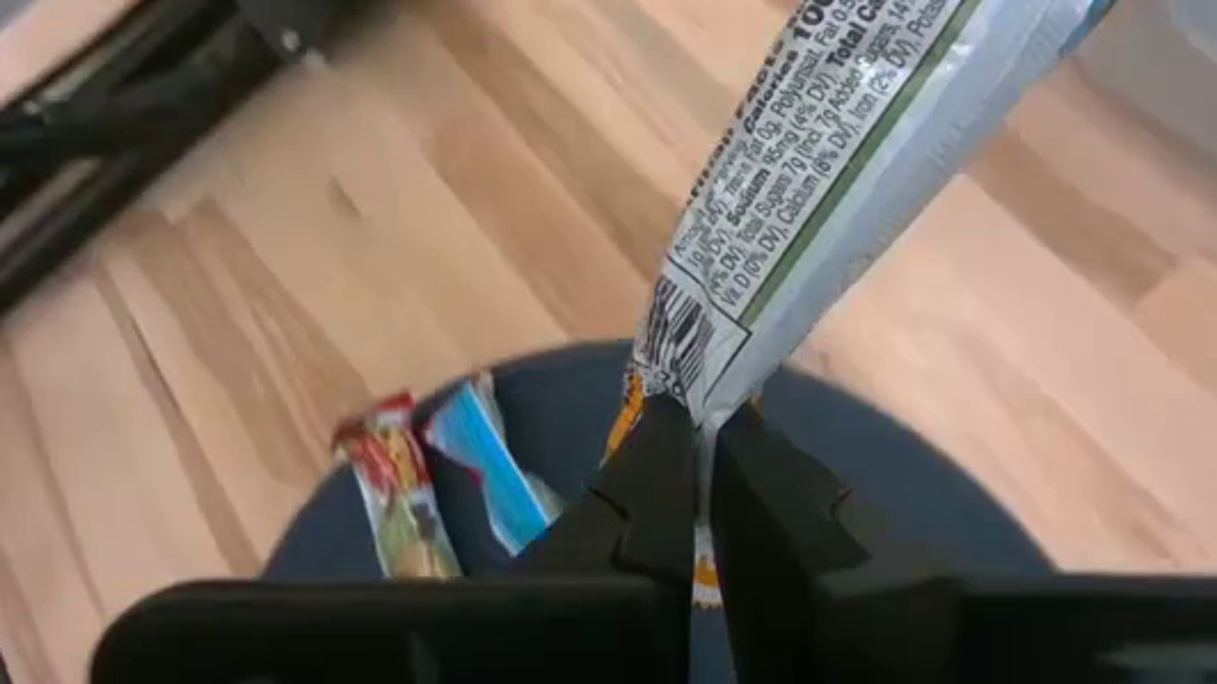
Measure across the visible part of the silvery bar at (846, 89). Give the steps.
Real span ≈ 2.8 cm
Edges: (783, 31), (946, 182)
Span in the image = sqrt((946 - 783)^2 + (182 - 31)^2) = 222 px
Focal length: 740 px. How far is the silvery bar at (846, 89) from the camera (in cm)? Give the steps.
Distance = focal length * real span / span in the image = 740 * 2.8 / 222 = 9.3 cm
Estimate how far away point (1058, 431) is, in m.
0.28
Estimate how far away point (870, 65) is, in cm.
8.9
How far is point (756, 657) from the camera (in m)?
0.07
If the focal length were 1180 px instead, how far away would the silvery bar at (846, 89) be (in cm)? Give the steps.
Distance = focal length * real span / span in the image = 1180 * 2.8 / 222 = 14.9 cm
